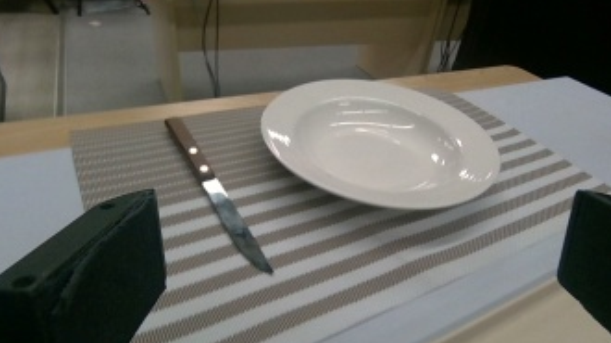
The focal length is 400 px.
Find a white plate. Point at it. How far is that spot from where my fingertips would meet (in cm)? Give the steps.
Where the fingertips would meet: pixel (354, 203), depth ≈ 11.2 cm
White plate: pixel (374, 141), depth ≈ 40.1 cm
Forward = object depth − fingertip depth = 40.1 − 11.2 = 28.9 cm
Right of the fingertips ≈ 4.6 cm
Down from the fingertips ≈ -5.7 cm
Total distance = √(forward² + right² + down²) = √(28.9² + 4.6² + (-5.7)²) = 29.8 cm
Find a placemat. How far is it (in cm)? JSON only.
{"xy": [360, 256], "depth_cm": 28.8}
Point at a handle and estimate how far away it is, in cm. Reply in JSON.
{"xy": [180, 134], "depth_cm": 36.9}
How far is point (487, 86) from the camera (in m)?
0.629
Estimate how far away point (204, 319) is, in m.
0.234
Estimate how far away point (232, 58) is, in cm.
235.5
